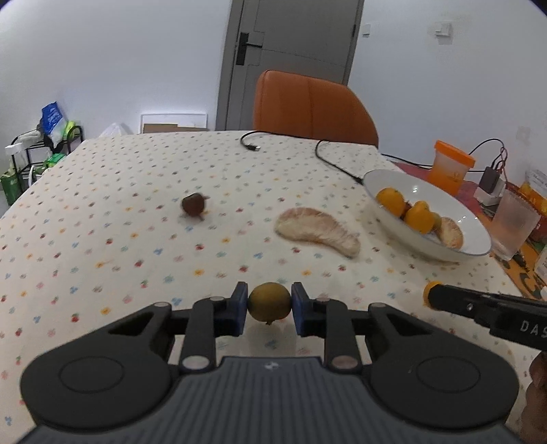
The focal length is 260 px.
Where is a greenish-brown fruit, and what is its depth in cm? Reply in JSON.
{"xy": [268, 304], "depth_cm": 12.7}
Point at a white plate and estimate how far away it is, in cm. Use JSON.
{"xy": [477, 244], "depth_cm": 25.7}
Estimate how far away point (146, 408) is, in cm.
3.9
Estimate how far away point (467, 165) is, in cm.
38.9
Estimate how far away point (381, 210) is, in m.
0.26
